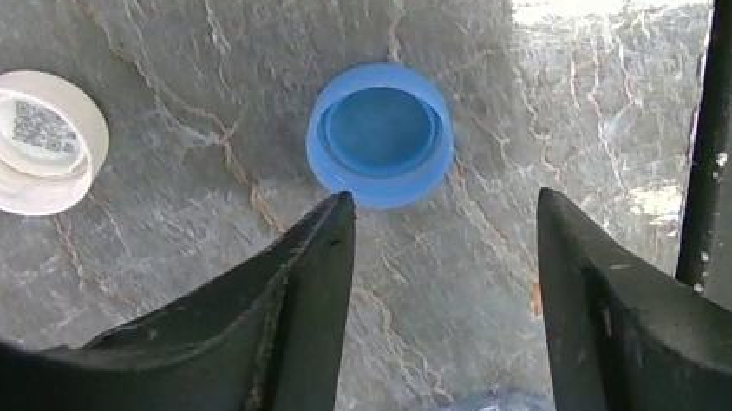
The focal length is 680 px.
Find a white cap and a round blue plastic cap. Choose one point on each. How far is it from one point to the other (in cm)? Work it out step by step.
White cap: pixel (23, 139), depth ≈ 15.3 cm
Round blue plastic cap: pixel (379, 130), depth ≈ 16.1 cm
Difference across the image ≈ 8.0 cm
Depth difference = 16.1 - 15.3 = 0.8 cm
Distance = √(difference across the image² + depth difference²) = √(8.0² + 0.8²) = 8.0 cm
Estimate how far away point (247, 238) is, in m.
0.17
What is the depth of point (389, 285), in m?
0.18
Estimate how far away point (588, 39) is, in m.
0.16
